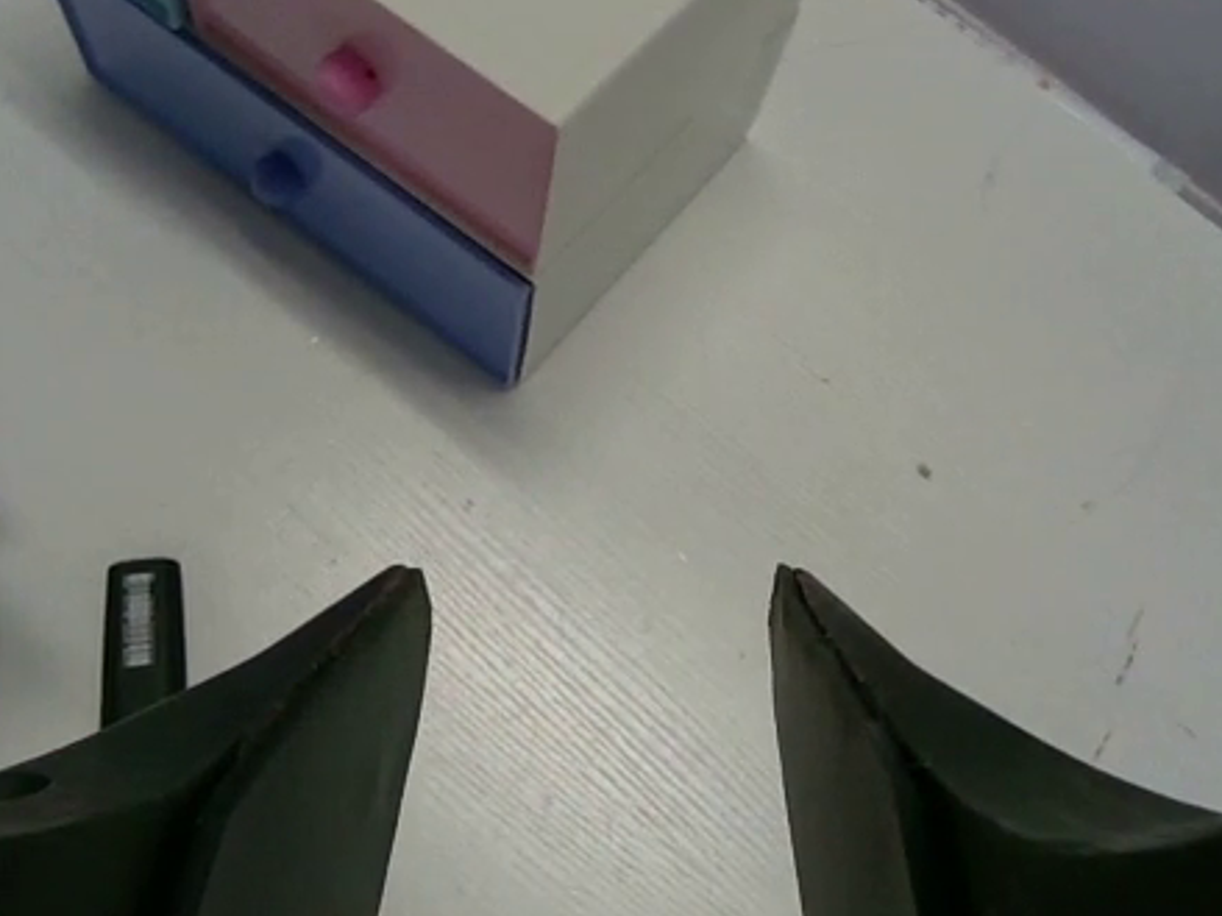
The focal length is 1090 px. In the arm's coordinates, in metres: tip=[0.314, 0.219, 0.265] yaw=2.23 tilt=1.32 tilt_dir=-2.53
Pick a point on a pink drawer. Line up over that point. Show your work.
Pink drawer: at (393, 96)
Spot straight below the gripper: (502, 818)
Error right in the image: about -0.051 m
Error up in the image: about 0.192 m
Image right, in the arm's axes = (cos(yaw), sin(yaw)) = (cos(2.23), sin(2.23)) = (-0.612, 0.790)
Image up, in the arm's axes = (-sin(yaw), cos(yaw)) = (-0.790, -0.612)
Move = error right * image right + error up * image up = -0.051 * (-0.612, 0.790) + 0.192 * (-0.790, -0.612) = (-0.120, -0.158) m
Target = tip + move = (0.314, 0.219) + (-0.120, -0.158) = (0.194, 0.061) m
Length of the move = sqrt((-0.120)^2 + (-0.158)^2) = 0.198 m
Lined up already (within 0.02 m)? 0.198 >= 0.02, so no
